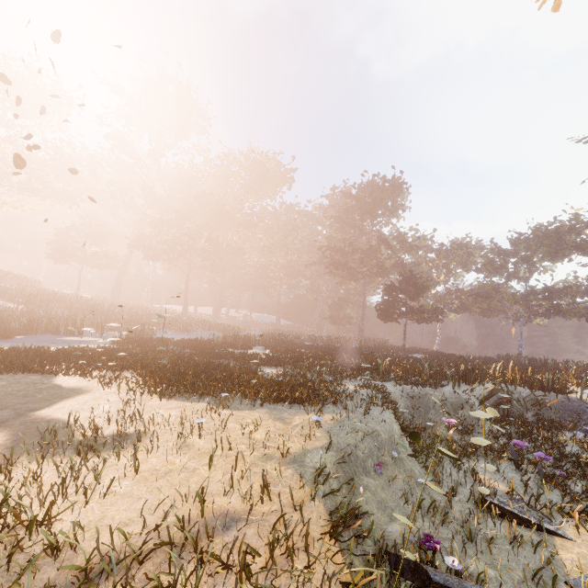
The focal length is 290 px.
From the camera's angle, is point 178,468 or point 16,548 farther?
point 178,468

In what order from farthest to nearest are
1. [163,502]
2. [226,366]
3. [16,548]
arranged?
[226,366] > [163,502] > [16,548]

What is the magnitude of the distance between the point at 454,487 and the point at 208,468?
17.0 ft

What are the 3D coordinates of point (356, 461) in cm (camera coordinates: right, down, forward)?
(124, 336, 589)

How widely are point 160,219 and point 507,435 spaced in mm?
45037

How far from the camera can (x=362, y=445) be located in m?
6.23

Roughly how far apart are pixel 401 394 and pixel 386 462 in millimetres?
5641

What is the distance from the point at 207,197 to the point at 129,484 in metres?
46.2

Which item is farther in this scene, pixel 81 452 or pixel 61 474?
pixel 81 452

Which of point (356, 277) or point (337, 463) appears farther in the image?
point (356, 277)

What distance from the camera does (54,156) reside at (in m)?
36.7

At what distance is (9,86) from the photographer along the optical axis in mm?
34406

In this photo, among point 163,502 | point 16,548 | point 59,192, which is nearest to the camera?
point 16,548

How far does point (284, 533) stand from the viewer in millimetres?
3145

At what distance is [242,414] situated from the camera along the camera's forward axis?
693 cm

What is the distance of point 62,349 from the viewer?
1180cm

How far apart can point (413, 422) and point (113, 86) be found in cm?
6097

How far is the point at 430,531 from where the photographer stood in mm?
4801

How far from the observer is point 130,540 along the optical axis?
10.6 ft

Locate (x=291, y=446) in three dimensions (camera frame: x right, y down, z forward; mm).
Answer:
(-43, 2828, 5469)

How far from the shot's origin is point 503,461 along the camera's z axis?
765 cm

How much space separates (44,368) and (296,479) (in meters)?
9.06

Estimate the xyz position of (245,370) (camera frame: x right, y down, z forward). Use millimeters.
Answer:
(-1915, 3046, 11672)
